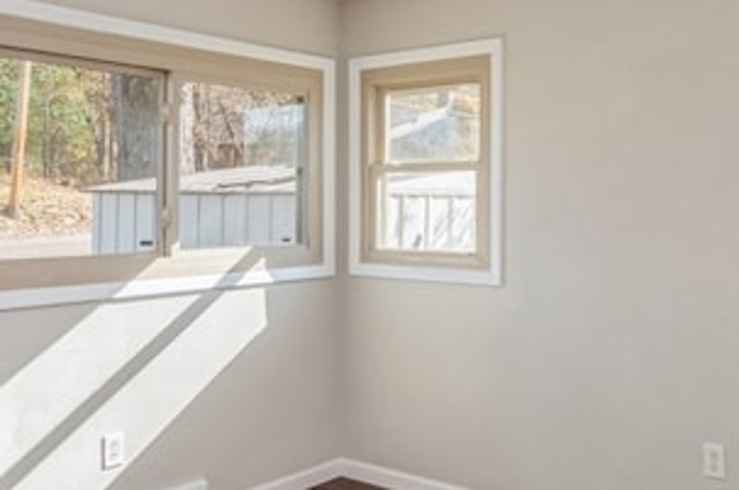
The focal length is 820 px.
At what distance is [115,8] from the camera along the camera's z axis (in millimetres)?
3478

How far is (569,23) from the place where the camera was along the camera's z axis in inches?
135

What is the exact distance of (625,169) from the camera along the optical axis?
327 cm

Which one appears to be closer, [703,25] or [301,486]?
[703,25]

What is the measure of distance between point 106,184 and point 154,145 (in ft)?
0.93

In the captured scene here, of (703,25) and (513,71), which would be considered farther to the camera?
(513,71)

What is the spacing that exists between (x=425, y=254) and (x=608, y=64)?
4.47 ft

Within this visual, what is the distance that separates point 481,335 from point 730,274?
124 centimetres

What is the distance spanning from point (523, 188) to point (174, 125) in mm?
1569

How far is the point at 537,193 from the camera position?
358 cm

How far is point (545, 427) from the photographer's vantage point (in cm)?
360

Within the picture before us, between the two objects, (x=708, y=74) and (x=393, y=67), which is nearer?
(x=708, y=74)

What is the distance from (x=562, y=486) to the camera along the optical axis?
355 centimetres

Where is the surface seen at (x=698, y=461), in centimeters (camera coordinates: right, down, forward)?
(130, 86, 310)

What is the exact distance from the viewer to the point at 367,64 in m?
4.27

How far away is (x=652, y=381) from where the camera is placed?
3226mm

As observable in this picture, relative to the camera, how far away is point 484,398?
12.6 ft

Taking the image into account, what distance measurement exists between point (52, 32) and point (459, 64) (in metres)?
1.73

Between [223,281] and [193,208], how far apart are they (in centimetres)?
36

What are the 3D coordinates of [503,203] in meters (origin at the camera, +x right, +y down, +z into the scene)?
(0.63, -0.19, 3.71)

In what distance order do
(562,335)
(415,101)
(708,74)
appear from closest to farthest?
(708,74) → (562,335) → (415,101)

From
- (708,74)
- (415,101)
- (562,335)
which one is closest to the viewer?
(708,74)

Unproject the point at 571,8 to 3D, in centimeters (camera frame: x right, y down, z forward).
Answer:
(88, -103, 341)
